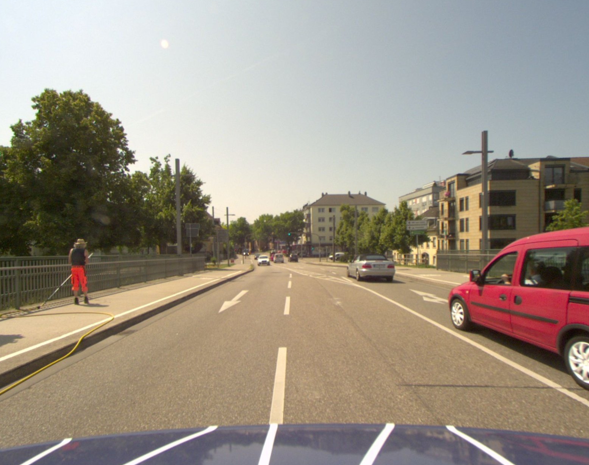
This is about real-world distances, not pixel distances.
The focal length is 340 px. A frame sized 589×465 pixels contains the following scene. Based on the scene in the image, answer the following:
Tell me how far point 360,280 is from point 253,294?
580cm

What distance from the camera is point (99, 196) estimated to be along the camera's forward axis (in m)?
24.1

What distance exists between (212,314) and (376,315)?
423 centimetres

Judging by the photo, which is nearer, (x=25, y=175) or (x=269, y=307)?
(x=269, y=307)

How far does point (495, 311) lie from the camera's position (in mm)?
5233

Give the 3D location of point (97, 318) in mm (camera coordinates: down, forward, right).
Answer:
(2035, 7738, -4689)

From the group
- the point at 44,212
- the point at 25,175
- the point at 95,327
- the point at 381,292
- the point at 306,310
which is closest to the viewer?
the point at 95,327

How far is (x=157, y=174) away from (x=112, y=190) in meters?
19.6

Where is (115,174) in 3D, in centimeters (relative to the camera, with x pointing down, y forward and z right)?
(-428, 2489, -1335)

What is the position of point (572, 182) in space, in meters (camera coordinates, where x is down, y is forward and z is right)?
(-5.37, 39.93, 30.18)

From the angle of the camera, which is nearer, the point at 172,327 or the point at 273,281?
the point at 172,327

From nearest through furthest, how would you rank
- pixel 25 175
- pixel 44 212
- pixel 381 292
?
pixel 381 292, pixel 44 212, pixel 25 175

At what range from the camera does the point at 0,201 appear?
26431mm

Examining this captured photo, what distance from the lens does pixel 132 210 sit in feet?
95.6

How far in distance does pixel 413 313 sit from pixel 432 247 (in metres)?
49.4

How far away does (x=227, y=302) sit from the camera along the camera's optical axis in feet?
36.8

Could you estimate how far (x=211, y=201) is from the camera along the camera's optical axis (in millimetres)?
31586

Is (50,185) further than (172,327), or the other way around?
(50,185)

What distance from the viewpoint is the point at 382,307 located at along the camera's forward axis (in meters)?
9.73

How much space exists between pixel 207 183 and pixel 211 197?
1.46 m

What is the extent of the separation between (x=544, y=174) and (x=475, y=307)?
42452mm

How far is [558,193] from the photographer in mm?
40087

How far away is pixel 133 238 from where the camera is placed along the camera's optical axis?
28670 mm
